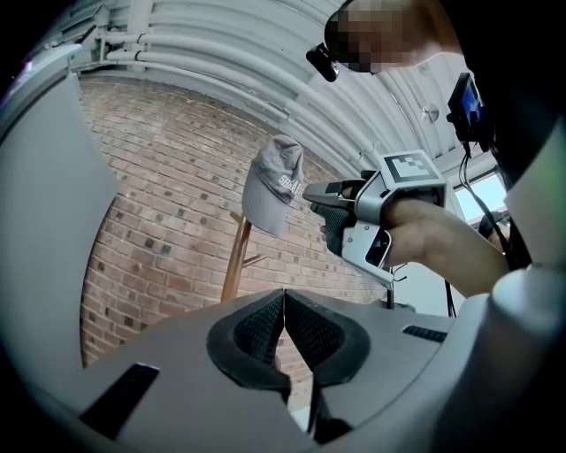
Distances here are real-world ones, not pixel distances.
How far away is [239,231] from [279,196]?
4.85 inches

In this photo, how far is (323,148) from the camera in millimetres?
1240

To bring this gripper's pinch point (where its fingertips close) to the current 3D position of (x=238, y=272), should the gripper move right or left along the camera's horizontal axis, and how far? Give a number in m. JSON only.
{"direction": "left", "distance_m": 0.104}

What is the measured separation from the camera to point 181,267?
46.8 centimetres

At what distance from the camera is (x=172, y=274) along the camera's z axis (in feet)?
1.438

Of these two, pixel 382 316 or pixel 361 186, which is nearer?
pixel 382 316

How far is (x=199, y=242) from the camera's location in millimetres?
536

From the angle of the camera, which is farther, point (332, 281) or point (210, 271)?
point (332, 281)

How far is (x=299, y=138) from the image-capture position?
3.904 ft

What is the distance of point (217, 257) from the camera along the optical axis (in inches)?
22.14

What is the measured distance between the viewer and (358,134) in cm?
100.1

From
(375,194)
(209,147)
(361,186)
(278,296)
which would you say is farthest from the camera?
(209,147)

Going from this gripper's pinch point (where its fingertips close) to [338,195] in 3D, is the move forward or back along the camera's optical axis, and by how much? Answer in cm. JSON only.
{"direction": "forward", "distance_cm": 5.6}

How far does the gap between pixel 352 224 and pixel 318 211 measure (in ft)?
0.209

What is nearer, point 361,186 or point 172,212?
point 361,186

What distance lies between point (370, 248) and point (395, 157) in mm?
111

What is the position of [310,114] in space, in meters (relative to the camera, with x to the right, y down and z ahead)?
(0.235, -0.943, 0.926)

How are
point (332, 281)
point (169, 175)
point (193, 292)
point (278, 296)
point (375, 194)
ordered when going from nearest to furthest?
point (278, 296)
point (375, 194)
point (193, 292)
point (169, 175)
point (332, 281)

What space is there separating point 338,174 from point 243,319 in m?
1.684

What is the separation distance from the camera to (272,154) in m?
0.269

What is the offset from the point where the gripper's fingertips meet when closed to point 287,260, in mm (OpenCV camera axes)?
(20, 149, 648)

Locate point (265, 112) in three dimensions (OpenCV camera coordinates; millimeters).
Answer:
(-155, -1010, 977)

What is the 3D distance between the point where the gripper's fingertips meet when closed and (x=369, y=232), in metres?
0.094

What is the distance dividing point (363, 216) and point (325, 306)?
0.096m

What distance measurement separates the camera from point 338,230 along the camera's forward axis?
0.189 meters

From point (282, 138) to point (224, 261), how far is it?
1.781ft

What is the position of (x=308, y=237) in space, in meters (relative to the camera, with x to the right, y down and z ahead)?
(0.170, 0.080, 0.892)
